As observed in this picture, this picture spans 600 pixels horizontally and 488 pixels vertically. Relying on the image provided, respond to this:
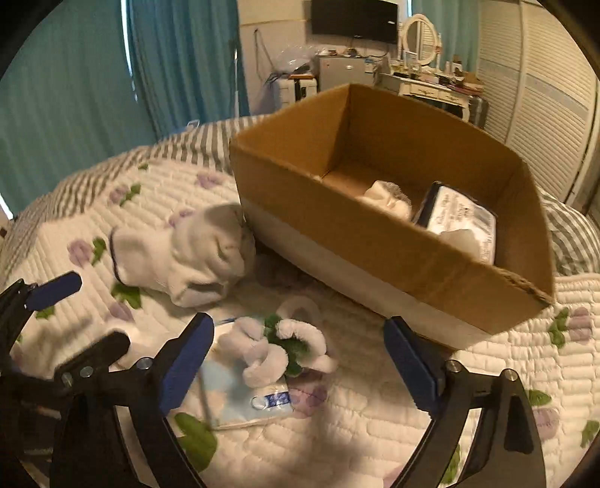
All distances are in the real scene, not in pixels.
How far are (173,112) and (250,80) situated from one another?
2.380ft

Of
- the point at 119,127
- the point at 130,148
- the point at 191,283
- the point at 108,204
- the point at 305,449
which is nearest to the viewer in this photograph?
the point at 305,449

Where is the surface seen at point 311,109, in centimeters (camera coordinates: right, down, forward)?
(1.1, -12.8, 18.1)

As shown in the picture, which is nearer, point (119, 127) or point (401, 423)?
point (401, 423)

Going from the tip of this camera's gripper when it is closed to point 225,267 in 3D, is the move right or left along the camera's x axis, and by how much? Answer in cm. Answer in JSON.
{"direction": "left", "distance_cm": 5.2}

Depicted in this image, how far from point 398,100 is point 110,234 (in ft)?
1.012

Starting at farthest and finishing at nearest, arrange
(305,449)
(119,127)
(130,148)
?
(130,148) > (119,127) > (305,449)

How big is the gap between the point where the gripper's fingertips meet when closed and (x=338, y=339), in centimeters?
5.3

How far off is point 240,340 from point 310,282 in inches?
3.43

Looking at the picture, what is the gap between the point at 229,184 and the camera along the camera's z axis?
258 millimetres

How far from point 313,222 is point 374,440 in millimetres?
150

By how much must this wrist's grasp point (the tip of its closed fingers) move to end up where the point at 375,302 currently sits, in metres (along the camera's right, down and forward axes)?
(0.050, -0.003, 0.017)

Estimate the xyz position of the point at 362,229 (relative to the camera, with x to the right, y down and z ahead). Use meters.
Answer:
(0.030, -0.011, 0.107)

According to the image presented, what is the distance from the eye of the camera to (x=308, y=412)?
0.128 meters

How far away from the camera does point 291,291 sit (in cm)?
18.8

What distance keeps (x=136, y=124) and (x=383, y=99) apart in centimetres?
198.9

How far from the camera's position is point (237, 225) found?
0.526ft

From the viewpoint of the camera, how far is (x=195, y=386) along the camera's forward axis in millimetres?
136

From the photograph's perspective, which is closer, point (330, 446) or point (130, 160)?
point (330, 446)

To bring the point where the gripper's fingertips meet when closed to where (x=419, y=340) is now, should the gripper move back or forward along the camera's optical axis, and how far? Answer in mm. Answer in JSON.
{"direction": "back", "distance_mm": 48}

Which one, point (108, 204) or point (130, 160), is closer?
point (108, 204)

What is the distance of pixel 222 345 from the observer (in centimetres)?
12.7

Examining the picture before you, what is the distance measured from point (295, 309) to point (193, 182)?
0.202m

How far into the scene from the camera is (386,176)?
26.5 cm

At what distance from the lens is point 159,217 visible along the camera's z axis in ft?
0.746

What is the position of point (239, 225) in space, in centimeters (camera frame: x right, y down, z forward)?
(-4.3, -1.9, 16.2)

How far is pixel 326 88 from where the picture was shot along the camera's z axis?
50.63 inches
